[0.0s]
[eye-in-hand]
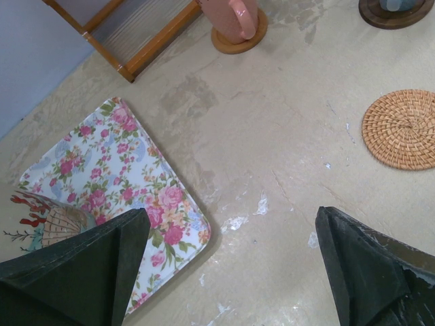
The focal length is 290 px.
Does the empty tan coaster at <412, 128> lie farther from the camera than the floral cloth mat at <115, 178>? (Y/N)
N
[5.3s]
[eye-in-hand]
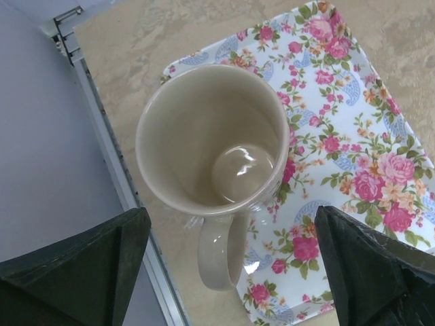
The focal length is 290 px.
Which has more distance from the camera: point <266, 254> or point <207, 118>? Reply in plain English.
Comparing how far point <207, 118> and point <266, 254> are from the camera, the farther is point <266, 254>.
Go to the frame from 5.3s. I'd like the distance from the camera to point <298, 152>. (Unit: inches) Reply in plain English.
Seen from the camera, point <298, 152> lies at a depth of 11.6 inches.
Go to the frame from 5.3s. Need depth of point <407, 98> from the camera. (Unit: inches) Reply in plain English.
The picture puts point <407, 98> at a depth of 11.2 inches.
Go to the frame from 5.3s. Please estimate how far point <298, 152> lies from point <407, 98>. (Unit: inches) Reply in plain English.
The segment joining point <298, 152> and point <407, 98> has a length of 5.1 inches.
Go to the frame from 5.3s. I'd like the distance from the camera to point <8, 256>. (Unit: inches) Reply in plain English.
Point <8, 256> sits 7.7 inches from the camera.
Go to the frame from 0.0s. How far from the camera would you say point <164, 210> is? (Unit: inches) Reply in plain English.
The camera is separated from point <164, 210> by 14.9 inches.
